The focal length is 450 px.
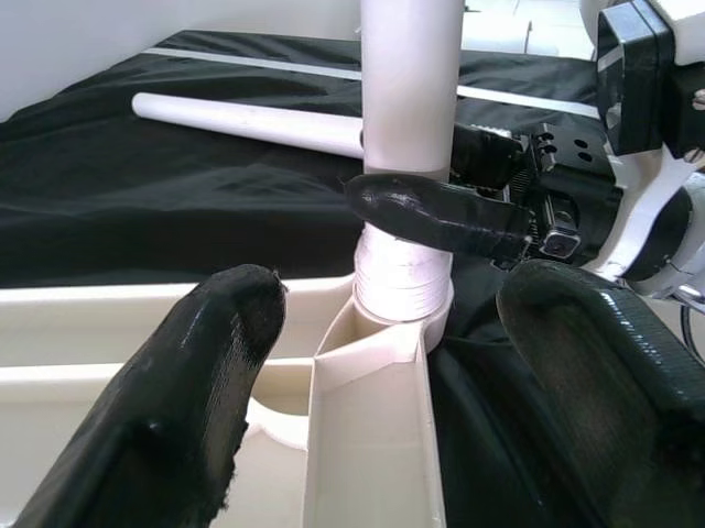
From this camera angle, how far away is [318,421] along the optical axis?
0.23 metres

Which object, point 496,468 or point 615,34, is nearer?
point 615,34

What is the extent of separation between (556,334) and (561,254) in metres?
0.10

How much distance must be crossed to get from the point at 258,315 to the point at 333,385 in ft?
0.54

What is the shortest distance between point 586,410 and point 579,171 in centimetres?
12.5

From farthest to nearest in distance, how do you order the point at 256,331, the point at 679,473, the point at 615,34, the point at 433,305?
the point at 433,305
the point at 615,34
the point at 256,331
the point at 679,473

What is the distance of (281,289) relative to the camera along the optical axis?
0.10m

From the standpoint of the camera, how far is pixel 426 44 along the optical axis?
0.530 feet

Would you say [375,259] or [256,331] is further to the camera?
[375,259]

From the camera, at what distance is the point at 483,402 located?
0.844 ft

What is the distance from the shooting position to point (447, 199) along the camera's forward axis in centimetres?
17.0

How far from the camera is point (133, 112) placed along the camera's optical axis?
64.8 cm

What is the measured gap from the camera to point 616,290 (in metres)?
0.07

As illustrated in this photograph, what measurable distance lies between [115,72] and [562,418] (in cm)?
86.9

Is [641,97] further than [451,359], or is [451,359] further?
[451,359]

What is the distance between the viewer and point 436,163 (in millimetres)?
183

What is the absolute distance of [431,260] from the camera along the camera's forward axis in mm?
219

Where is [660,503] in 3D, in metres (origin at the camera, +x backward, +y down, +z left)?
(-0.059, 0.032, -0.041)

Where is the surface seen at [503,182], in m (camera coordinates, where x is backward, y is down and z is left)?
(-0.205, -0.039, -0.069)

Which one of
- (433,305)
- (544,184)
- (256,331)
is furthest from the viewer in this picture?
(433,305)

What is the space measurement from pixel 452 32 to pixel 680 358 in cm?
14.1

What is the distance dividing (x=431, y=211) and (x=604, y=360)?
0.355 ft

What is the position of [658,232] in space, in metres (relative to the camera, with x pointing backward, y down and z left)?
(-0.175, -0.013, -0.120)
